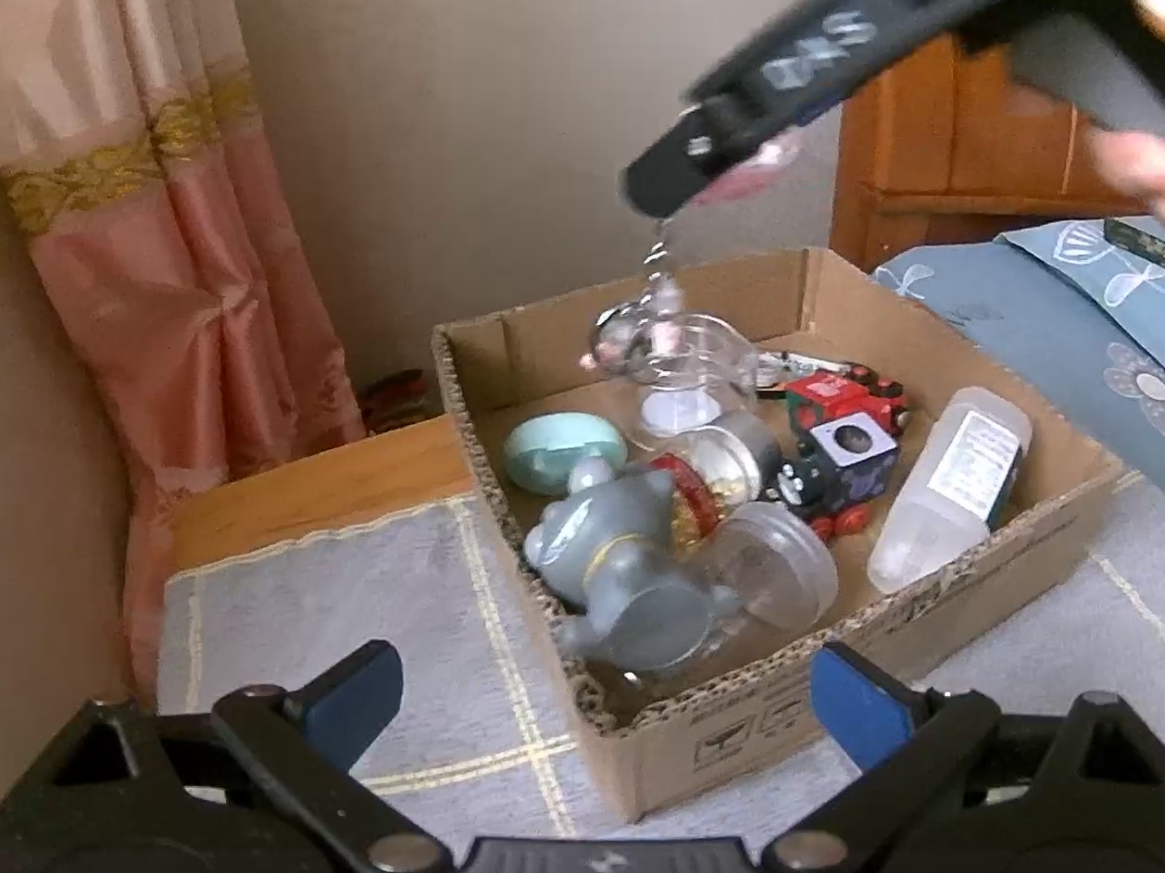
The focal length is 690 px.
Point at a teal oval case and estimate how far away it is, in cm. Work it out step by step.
Location: (564, 442)
Opposite edges: (507, 475), (614, 426)
Apparent size = √((614 - 507)² + (475 - 426)²) = 118 px
Physical size ≈ 5.5 cm
Distance = focal length × physical size / apparent size = 690 × 5.5 / 118 = 32.2 cm
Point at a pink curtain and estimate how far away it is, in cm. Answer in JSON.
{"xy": [151, 234], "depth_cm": 41.0}
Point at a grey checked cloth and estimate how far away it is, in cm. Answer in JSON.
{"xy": [357, 595], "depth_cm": 29.6}
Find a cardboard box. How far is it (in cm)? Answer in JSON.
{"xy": [716, 742], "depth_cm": 19.8}
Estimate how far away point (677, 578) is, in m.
0.184
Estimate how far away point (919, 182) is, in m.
0.716
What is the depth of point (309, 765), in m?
0.073
